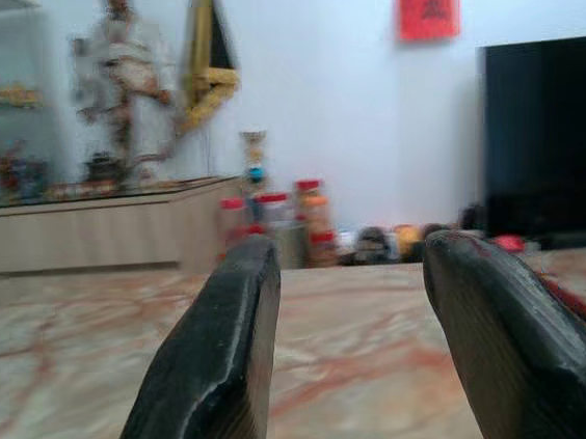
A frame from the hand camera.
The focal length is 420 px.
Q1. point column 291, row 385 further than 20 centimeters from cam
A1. Yep.

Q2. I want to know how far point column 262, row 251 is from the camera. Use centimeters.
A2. Looks like 8.6 centimeters.

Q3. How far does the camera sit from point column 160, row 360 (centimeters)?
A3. Depth: 6.2 centimeters.

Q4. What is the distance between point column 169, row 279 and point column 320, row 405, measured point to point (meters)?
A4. Estimated: 0.554 meters.

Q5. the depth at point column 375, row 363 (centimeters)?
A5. I'd estimate 45.4 centimeters.

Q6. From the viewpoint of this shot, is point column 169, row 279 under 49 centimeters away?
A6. Nope.

